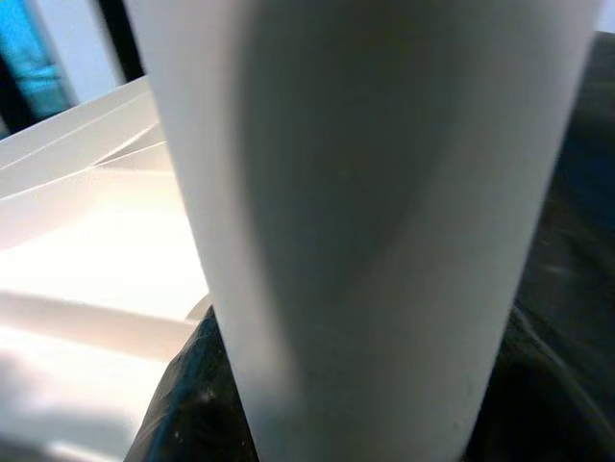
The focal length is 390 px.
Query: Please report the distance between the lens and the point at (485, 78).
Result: I'd estimate 0.051 meters.
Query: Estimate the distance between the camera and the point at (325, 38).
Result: 0.043 meters, roughly.
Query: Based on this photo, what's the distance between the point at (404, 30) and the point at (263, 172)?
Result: The distance is about 0.024 meters.
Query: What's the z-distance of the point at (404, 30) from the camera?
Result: Roughly 0.043 meters from the viewpoint.
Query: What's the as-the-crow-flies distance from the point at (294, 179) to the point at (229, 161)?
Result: Straight line: 0.010 meters.
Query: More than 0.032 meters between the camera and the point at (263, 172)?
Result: Yes.
